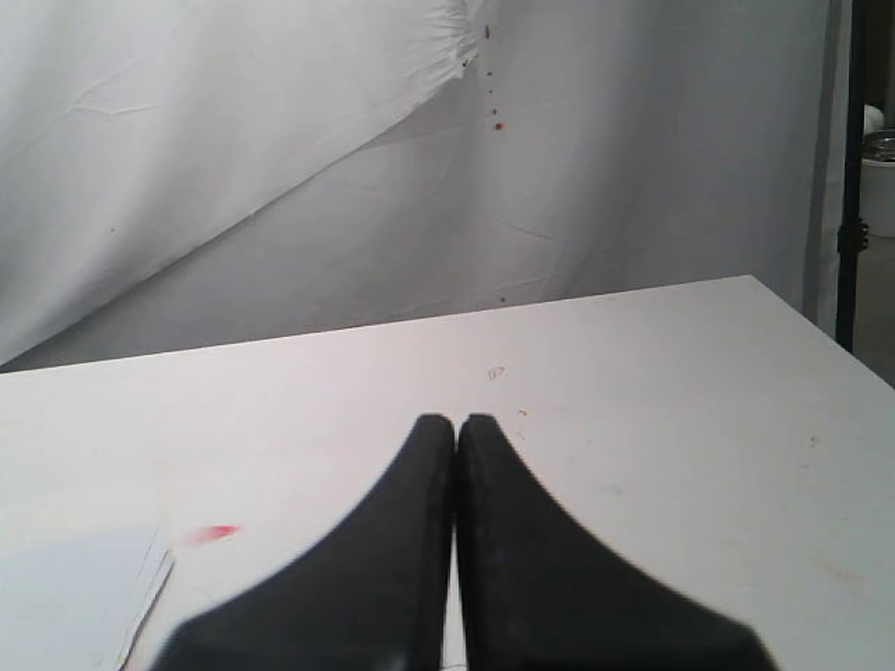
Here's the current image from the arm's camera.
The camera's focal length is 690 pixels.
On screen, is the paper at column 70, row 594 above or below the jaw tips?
below

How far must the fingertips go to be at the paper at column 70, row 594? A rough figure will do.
0.38 metres

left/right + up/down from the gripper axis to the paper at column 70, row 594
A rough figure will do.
0.22 metres to the left / 0.22 metres down

